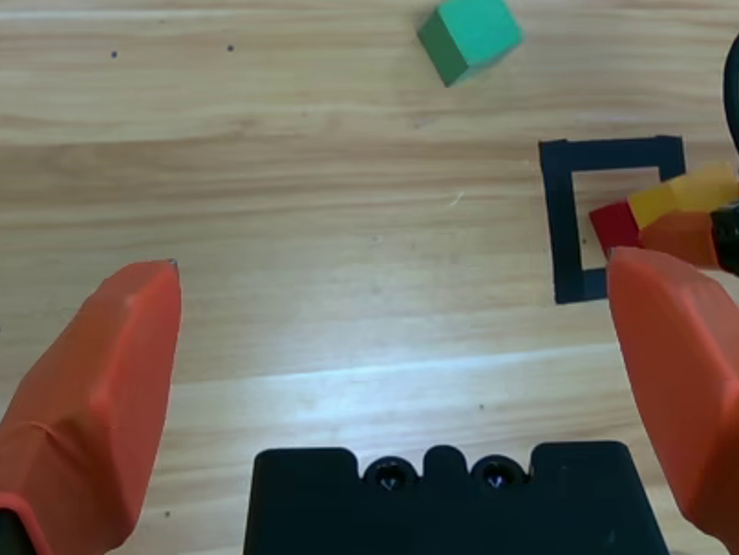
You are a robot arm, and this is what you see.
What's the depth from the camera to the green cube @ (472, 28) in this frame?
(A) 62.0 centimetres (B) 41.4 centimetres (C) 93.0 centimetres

(B) 41.4 centimetres

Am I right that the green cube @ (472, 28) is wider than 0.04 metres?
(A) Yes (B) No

(A) Yes

